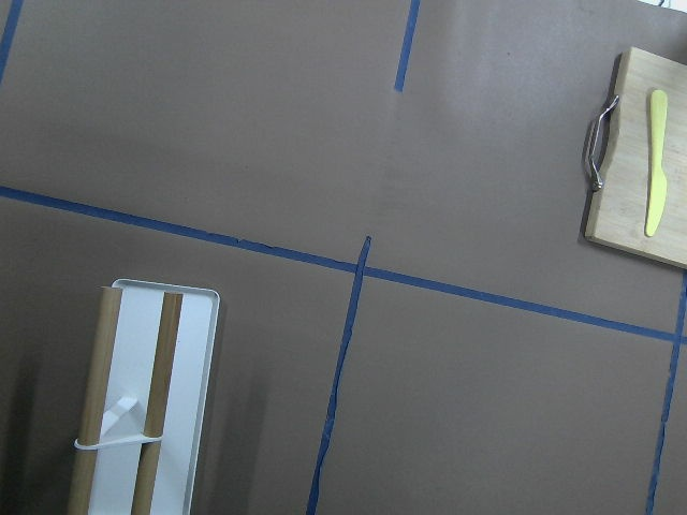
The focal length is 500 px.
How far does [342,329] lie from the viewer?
1.770 feet

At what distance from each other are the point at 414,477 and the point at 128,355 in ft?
1.081

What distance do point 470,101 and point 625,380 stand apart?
374 mm

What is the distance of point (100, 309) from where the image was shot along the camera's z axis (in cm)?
37.6

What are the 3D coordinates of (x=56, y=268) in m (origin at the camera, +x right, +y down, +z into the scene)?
(-0.288, 0.008, 0.499)

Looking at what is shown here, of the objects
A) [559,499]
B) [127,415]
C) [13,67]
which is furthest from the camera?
[559,499]

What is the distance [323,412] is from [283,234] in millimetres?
195

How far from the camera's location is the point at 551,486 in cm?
56.8

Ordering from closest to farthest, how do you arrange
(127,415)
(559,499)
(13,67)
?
(127,415)
(13,67)
(559,499)

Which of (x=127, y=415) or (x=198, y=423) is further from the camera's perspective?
(x=198, y=423)

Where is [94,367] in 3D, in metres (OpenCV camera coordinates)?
(-0.187, 0.081, 0.375)

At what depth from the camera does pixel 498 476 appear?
559 mm

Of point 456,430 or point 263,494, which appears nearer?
point 263,494

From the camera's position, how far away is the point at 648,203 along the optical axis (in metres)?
0.584

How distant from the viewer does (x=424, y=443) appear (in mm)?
548

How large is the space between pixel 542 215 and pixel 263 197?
32.1 cm

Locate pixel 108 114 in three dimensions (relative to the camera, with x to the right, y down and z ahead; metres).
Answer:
(-0.241, -0.150, 0.512)

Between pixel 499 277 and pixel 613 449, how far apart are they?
9.62 inches

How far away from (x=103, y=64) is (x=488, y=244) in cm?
45.5

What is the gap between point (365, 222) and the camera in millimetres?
548

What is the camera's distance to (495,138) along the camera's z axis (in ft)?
1.889

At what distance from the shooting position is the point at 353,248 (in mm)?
545
